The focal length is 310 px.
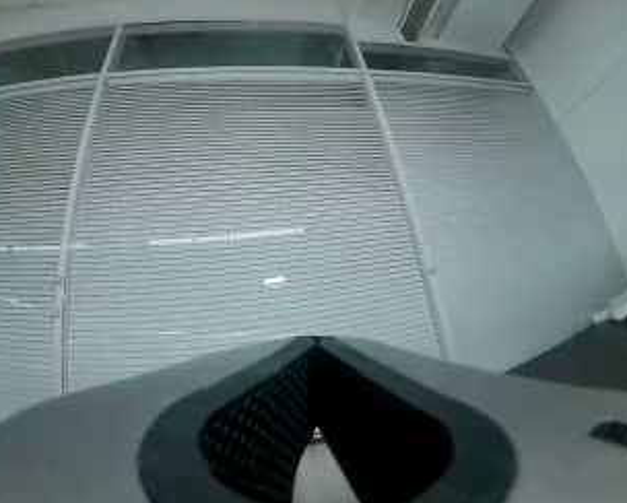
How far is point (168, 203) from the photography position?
3.442ft

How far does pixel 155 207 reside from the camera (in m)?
1.037

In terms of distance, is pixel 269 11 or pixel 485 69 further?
pixel 485 69

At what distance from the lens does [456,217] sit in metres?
1.252

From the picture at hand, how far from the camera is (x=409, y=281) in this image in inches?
45.13

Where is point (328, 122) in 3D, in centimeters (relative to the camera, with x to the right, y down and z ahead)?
(6.9, -56.3, 128.2)

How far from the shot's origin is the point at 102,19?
1208 mm

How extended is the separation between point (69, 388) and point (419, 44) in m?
2.338

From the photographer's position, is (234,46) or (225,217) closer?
(225,217)

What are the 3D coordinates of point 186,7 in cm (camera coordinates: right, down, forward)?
(-73.2, -133.7, 132.6)

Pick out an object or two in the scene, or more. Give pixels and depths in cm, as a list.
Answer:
- blinds (225, 207): 109.0 cm

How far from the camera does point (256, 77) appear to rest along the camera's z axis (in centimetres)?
127.8

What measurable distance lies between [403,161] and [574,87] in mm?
1323

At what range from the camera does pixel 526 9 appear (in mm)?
1336

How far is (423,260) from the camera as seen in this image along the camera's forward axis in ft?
3.830

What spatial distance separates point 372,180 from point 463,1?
1305mm

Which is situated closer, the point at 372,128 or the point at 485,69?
the point at 372,128

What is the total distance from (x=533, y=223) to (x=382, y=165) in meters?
0.797
